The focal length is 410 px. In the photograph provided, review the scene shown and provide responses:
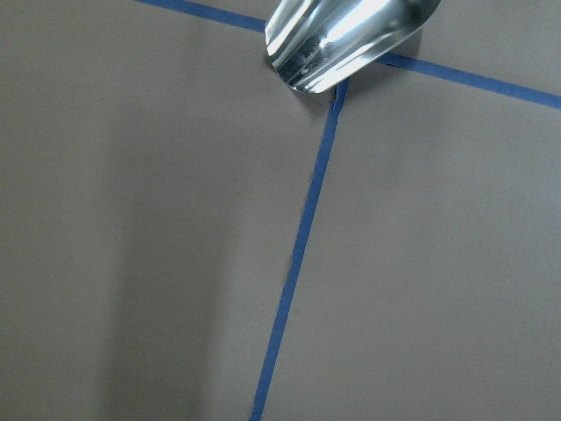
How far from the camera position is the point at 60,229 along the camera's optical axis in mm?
349

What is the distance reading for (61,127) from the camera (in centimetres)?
34.2

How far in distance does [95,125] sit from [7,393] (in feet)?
0.827

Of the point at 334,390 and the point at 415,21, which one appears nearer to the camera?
the point at 415,21

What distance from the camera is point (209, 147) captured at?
1.124 feet

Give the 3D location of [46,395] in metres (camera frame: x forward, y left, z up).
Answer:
(0.360, 0.210, -0.166)

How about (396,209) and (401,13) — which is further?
(396,209)

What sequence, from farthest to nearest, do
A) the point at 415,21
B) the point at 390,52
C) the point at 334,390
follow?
1. the point at 334,390
2. the point at 390,52
3. the point at 415,21

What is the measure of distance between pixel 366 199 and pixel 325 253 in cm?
5.8

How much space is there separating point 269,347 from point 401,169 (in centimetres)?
19.2

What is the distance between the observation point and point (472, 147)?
0.340 metres

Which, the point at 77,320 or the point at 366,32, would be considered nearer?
the point at 366,32

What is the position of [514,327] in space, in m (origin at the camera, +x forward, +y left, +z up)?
(0.352, -0.202, -0.103)

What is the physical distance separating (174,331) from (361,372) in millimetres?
168

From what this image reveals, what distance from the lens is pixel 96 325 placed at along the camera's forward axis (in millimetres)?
355

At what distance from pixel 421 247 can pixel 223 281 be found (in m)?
0.173

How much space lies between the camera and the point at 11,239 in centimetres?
35.0

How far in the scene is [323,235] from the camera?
13.67 inches

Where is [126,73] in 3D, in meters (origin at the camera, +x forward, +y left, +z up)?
(0.338, 0.129, 0.114)

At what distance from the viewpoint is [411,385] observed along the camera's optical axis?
356 mm

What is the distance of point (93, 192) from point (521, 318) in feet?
1.264

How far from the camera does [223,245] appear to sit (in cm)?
34.9

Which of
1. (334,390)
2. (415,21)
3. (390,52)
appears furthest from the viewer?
(334,390)
